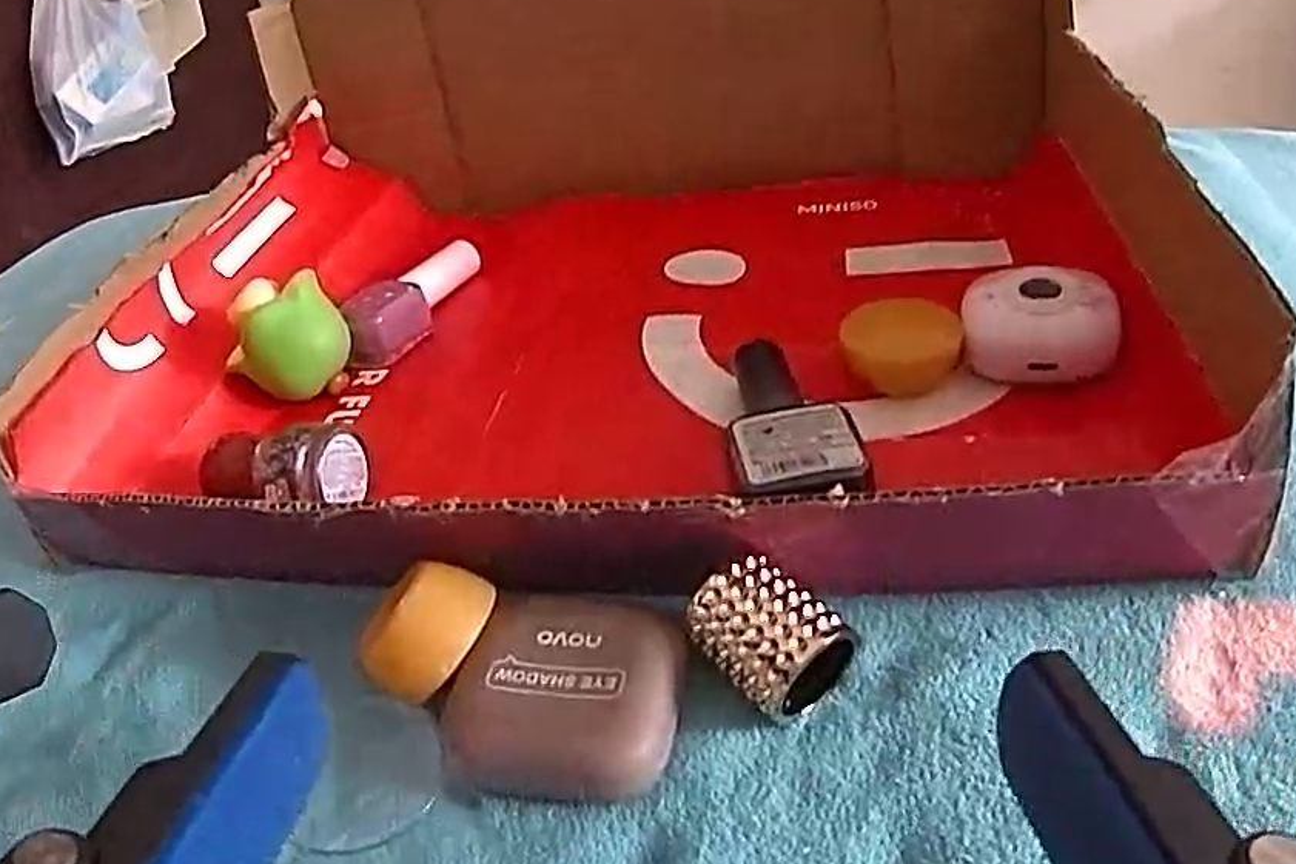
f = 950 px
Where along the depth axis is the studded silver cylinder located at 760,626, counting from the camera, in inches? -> 7 in
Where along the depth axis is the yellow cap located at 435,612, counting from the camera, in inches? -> 8 in
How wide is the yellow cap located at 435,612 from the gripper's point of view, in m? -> 0.02 m
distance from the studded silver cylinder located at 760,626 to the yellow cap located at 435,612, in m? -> 0.07 m
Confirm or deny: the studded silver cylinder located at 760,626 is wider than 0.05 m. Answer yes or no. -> no
